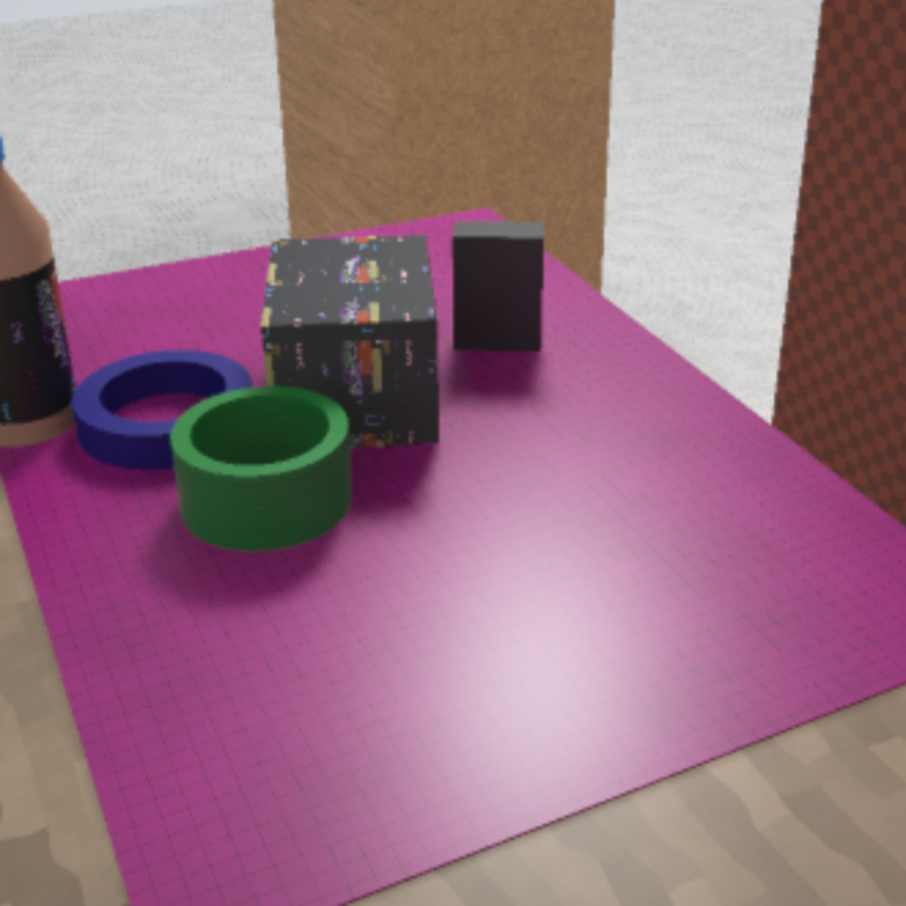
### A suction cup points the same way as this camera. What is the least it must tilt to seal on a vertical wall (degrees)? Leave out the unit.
32

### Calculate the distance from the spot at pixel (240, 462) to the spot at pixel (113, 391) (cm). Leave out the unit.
11.3

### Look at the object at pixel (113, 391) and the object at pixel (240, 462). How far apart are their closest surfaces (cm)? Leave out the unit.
1.2

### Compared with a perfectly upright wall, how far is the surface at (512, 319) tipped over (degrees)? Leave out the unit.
0

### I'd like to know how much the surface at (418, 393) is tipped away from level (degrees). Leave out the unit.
90

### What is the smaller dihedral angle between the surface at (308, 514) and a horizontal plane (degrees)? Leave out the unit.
90

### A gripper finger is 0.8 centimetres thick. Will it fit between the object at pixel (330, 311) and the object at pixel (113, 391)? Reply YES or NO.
YES

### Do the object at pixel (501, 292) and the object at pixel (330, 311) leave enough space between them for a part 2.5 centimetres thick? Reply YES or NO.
NO

